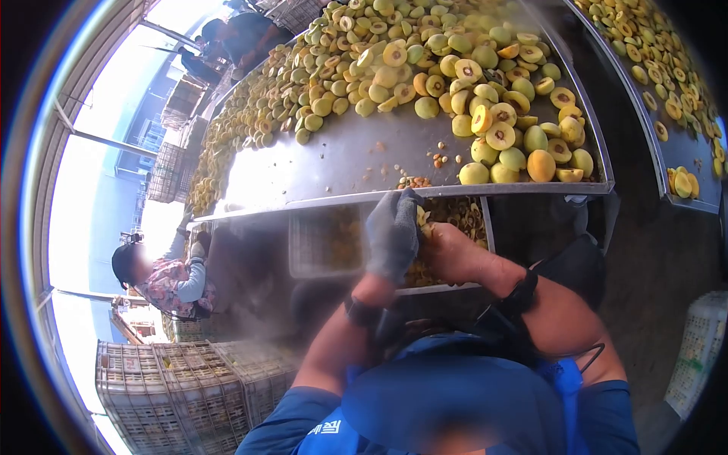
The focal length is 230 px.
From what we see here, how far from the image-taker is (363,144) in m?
0.592

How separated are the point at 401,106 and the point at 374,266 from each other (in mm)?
463

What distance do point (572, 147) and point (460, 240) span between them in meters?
0.340

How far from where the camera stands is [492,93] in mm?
393

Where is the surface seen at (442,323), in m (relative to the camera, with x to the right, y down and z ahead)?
(0.125, 0.196, 0.466)

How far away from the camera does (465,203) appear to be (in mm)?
736

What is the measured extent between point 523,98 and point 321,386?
2.127 ft

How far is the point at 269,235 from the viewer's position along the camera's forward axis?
1190 millimetres

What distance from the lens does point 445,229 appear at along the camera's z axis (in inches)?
13.28

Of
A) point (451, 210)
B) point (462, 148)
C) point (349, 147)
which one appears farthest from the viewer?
point (451, 210)

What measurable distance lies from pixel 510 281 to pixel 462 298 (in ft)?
0.808

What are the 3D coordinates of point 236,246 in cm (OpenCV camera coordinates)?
(-100.1, 9.9, 135.2)

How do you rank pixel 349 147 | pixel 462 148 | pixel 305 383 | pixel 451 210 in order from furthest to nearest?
pixel 451 210, pixel 349 147, pixel 462 148, pixel 305 383

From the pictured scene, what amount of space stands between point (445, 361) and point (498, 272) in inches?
5.79

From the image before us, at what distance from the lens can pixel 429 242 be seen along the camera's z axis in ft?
1.073

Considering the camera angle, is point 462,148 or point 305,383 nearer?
point 305,383

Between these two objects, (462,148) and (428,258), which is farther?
(462,148)

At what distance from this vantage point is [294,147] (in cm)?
72.8

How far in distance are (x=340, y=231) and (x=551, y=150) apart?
914 mm

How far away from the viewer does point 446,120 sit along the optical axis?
50.8 centimetres

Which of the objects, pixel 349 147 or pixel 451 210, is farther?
pixel 451 210

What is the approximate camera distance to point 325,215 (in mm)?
1030

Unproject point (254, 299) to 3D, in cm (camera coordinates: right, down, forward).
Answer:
(-93.4, 48.3, 144.5)
